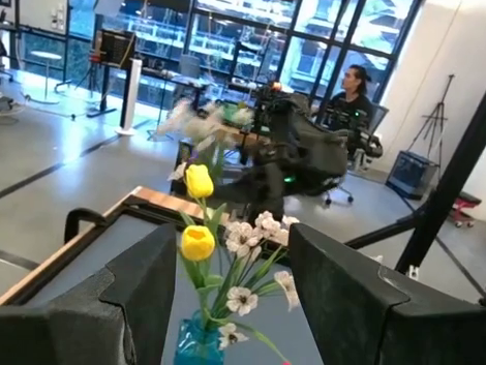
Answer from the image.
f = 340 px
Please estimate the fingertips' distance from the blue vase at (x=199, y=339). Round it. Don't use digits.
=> forty-one centimetres
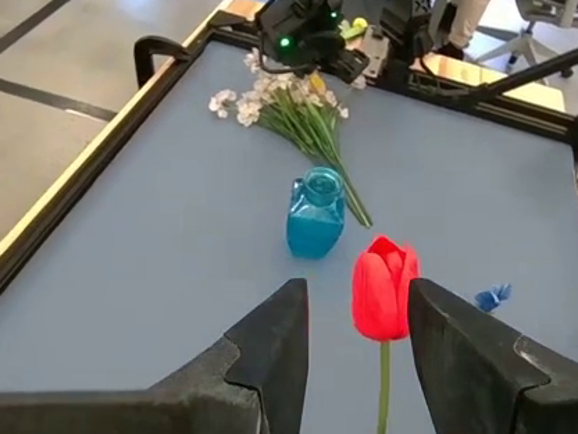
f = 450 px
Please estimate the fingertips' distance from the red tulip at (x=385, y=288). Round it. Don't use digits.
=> nine centimetres
